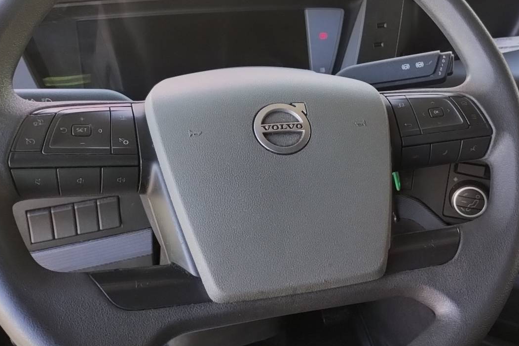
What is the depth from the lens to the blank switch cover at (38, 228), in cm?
60.9
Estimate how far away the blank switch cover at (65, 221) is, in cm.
61.8
